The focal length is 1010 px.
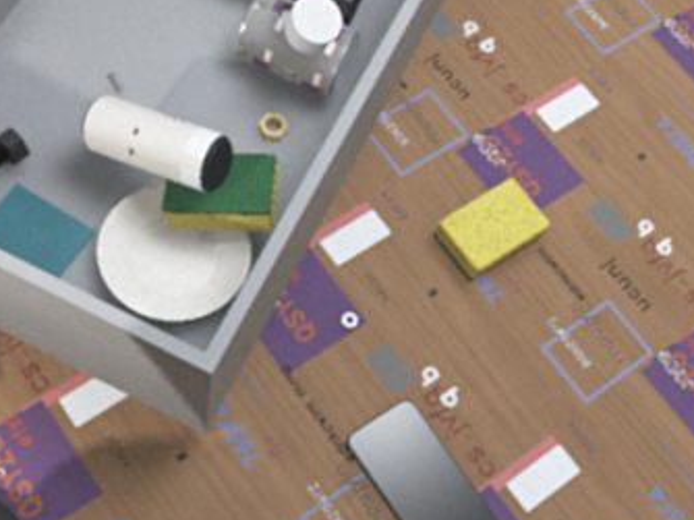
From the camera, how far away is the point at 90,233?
37.34 inches

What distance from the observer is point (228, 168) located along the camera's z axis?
91.4cm

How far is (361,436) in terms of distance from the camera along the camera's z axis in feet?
2.965

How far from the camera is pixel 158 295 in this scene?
93.0 cm

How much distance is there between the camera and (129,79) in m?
1.030

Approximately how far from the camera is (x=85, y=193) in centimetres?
96.8

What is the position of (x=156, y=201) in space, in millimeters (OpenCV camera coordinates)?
(-183, -55, 960)

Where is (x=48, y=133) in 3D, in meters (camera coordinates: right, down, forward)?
(-0.295, -0.125, 0.989)

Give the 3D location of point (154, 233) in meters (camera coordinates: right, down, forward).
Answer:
(-0.185, -0.026, 0.958)

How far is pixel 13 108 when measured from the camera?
3.264ft

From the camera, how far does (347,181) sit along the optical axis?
102.4cm

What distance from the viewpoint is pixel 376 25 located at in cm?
110.8
